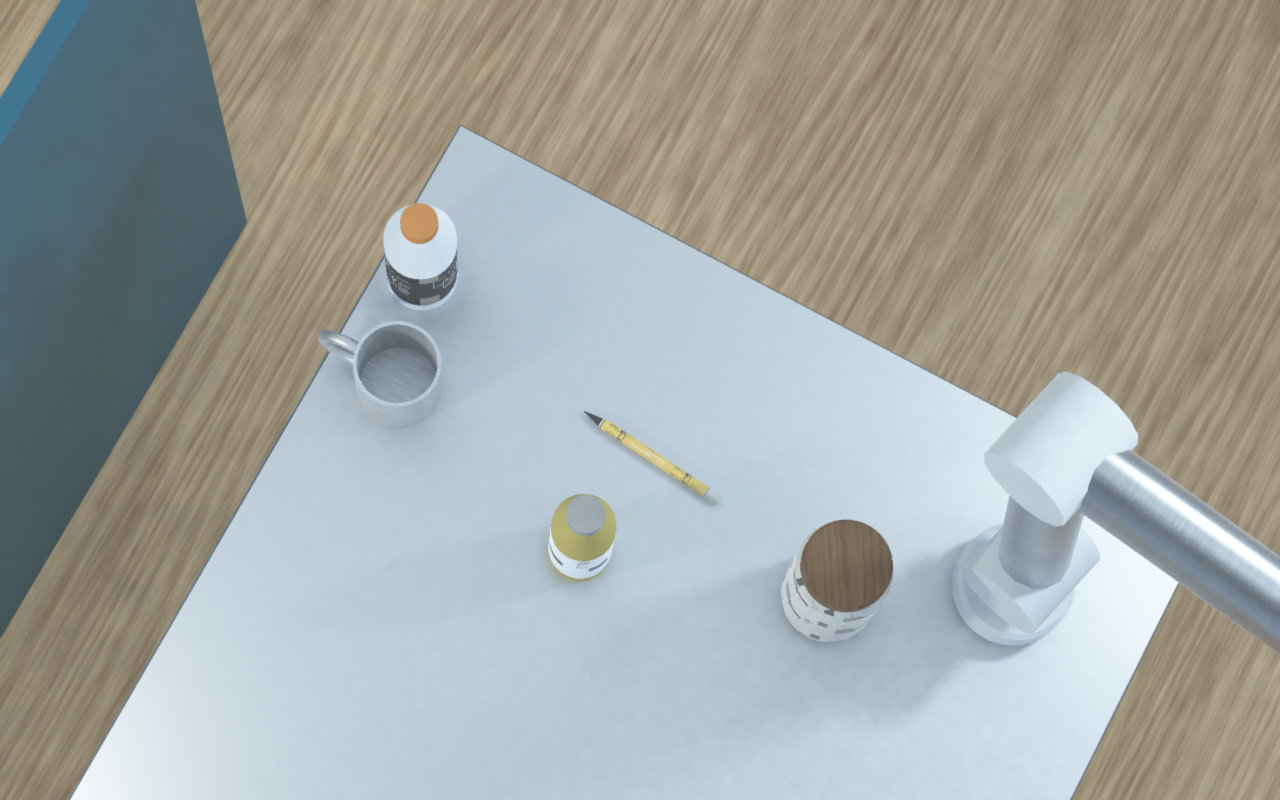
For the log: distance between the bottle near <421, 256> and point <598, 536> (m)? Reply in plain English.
About 0.27m.
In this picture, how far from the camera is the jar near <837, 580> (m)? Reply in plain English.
The jar near <837, 580> sits about 2.47m away.
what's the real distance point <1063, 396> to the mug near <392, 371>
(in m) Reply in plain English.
0.65m or so.
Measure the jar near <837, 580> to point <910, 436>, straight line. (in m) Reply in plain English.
Roughly 0.22m.
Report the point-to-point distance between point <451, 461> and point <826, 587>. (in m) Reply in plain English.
It's about 0.35m.
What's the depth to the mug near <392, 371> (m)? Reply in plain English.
2.63m from the camera.
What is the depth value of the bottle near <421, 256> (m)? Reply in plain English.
It's roughly 2.53m from the lens.
